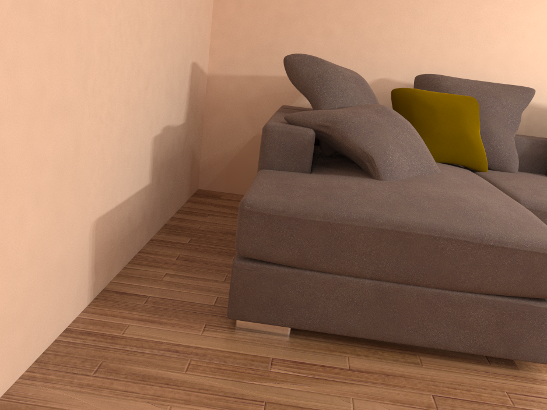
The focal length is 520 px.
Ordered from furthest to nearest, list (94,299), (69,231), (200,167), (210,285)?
(200,167) → (210,285) → (94,299) → (69,231)

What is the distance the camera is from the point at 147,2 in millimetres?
2355

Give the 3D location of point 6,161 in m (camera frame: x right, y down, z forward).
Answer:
(-0.73, -0.12, 1.42)

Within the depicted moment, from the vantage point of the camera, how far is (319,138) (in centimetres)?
264

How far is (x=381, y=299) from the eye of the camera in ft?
6.49

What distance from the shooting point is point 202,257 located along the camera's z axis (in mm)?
2767

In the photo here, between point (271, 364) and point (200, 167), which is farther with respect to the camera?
point (200, 167)

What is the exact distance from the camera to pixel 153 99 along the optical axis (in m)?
2.64

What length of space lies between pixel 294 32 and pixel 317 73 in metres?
0.91

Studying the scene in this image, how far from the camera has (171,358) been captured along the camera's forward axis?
1.85m

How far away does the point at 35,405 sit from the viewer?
5.06 ft

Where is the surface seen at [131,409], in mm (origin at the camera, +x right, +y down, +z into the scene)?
(-428, 616, 1571)

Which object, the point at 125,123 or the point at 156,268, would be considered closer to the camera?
the point at 125,123

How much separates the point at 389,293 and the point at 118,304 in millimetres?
1114

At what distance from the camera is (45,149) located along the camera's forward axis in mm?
1618

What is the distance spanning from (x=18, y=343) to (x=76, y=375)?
0.21 metres

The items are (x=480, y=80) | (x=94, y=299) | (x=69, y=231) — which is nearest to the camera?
(x=69, y=231)

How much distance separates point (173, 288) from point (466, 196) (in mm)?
1371

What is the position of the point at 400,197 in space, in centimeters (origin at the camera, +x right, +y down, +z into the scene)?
(52, -3, 211)

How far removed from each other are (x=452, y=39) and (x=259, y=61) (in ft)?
4.57

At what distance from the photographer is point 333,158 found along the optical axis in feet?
9.58

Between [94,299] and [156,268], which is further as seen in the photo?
[156,268]

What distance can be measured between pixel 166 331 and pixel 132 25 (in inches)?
50.7
